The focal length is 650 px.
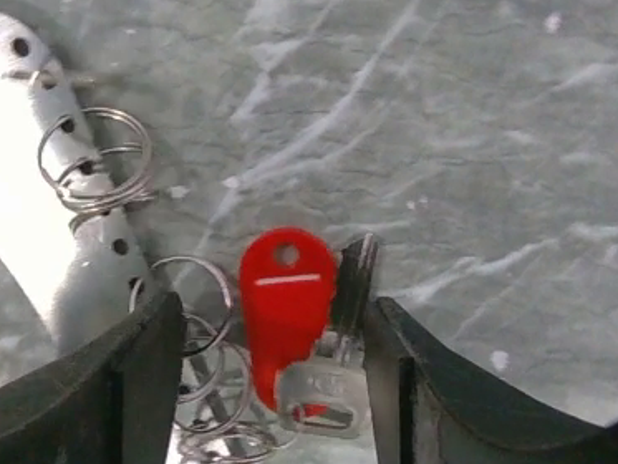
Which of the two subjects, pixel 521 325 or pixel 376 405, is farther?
pixel 521 325

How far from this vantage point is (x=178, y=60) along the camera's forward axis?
0.140m

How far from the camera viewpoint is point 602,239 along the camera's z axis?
140 millimetres

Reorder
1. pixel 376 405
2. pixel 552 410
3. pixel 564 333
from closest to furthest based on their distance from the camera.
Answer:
pixel 552 410 < pixel 376 405 < pixel 564 333

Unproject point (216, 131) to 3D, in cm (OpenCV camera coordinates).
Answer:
(-2.0, -2.2, 14.4)

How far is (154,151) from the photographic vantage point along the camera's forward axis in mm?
147

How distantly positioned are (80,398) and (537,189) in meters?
0.100

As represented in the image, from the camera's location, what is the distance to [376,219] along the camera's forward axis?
145mm

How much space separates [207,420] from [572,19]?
126mm

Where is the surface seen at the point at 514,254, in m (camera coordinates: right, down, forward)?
(0.045, 0.005, 0.144)

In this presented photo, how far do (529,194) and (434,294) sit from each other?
3.0cm

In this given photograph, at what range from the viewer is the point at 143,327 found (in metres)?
0.120

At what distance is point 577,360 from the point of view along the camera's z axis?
0.150m

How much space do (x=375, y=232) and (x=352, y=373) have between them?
0.033 m

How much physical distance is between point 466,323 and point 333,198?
0.042 meters

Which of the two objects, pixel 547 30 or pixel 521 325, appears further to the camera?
pixel 521 325

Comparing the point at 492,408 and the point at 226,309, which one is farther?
the point at 226,309

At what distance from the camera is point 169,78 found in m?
0.141

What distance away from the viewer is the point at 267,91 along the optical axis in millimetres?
139

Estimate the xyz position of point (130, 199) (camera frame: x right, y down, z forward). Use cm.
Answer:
(-4.2, -0.8, 15.2)

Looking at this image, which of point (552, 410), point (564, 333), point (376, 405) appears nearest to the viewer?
point (552, 410)

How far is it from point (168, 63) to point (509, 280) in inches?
3.50

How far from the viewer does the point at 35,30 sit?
0.141 metres
